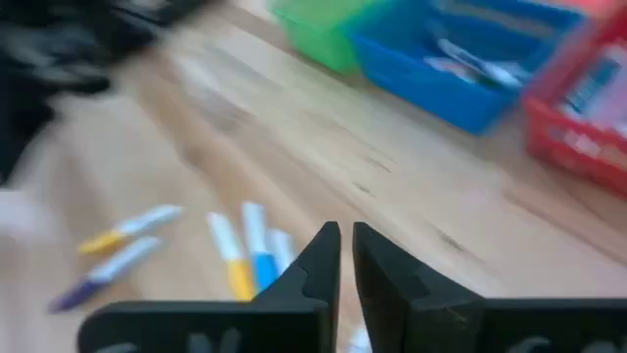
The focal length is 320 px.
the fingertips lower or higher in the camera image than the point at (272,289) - higher
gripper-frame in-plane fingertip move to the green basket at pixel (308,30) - left by 1in and up by 3in
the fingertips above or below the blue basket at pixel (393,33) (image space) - below
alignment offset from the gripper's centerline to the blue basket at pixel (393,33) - right by 3in and up by 3in
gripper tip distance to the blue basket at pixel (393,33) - 11in
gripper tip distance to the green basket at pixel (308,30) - 11in
